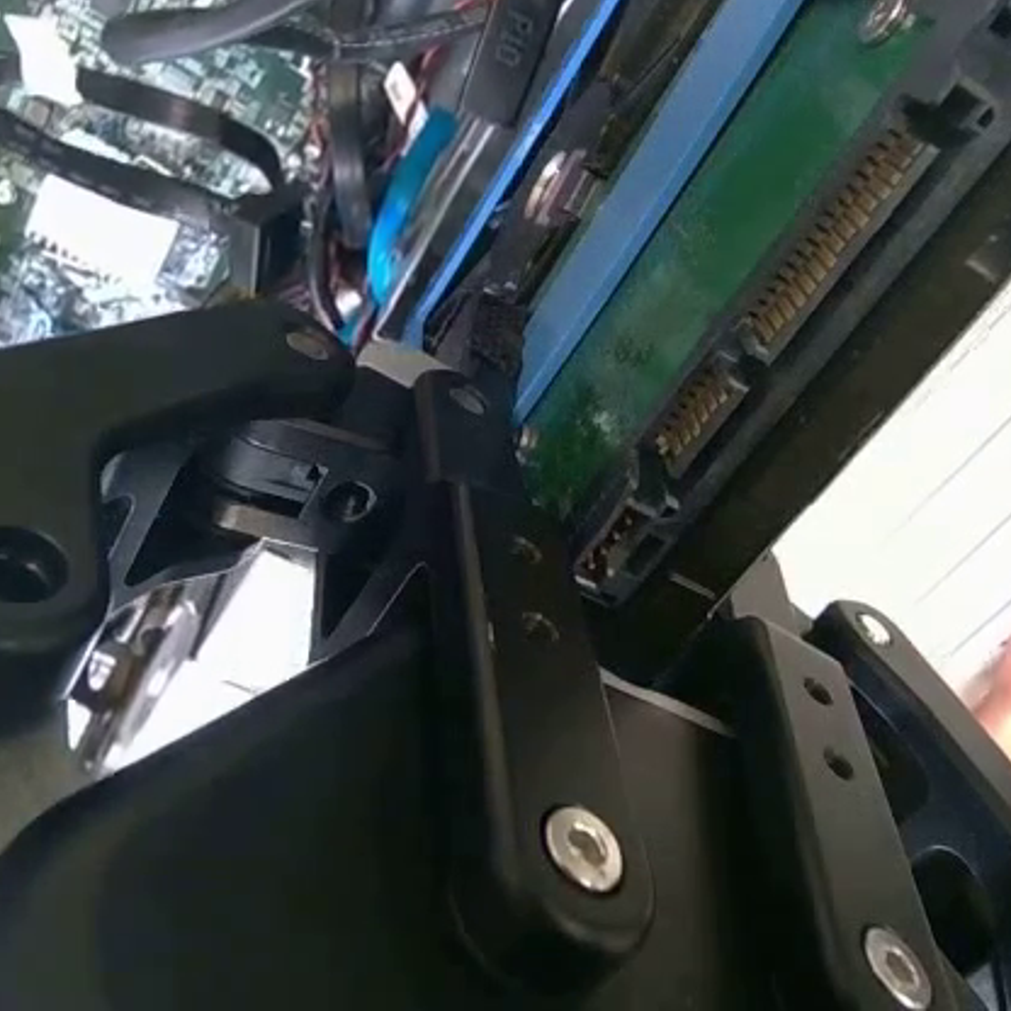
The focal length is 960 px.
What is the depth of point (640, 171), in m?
0.13
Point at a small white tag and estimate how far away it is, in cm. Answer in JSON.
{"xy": [49, 74], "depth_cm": 21.2}
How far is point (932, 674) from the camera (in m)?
0.11
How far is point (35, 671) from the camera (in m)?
0.06
